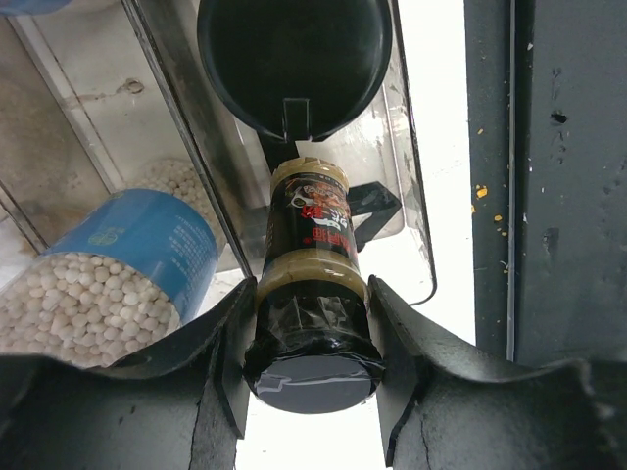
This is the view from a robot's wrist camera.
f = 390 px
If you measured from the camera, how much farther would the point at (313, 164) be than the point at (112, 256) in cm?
My estimate is 5.2 cm.
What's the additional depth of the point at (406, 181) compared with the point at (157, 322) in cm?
Approximately 8.6 cm.
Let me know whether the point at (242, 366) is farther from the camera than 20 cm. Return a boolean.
False
